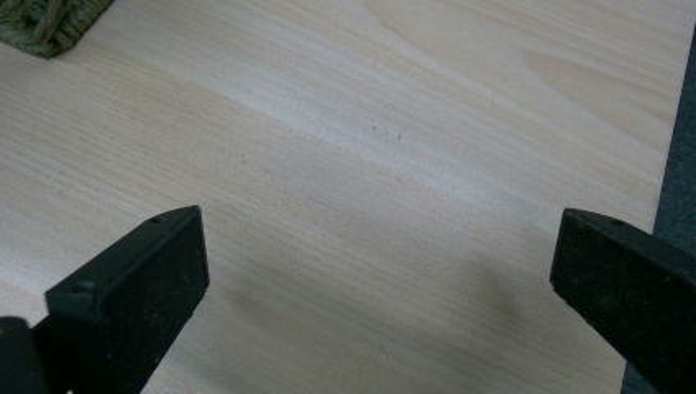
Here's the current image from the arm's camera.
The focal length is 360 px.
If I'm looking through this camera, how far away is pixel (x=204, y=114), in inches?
around 4.8 in
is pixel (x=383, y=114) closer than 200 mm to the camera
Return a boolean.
true
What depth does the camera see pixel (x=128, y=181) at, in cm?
around 11.4 cm
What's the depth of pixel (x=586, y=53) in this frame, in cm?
around 13.4 cm
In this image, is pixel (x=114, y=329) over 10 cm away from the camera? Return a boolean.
false
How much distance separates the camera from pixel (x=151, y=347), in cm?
around 6.6 cm
